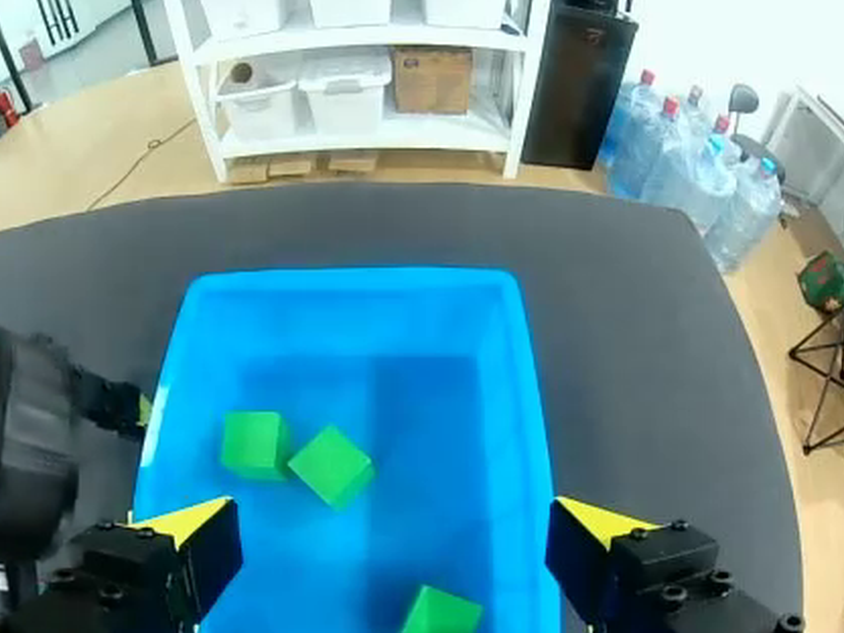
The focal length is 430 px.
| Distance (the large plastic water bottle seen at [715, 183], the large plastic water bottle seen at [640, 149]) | 325 millimetres |
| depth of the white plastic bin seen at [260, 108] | 1216 millimetres |
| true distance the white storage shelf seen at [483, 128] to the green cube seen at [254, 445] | 1511 millimetres |
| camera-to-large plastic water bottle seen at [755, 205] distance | 959 millimetres |
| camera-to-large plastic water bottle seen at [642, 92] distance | 1214 millimetres |
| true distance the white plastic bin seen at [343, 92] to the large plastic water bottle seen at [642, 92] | 1094 millimetres |
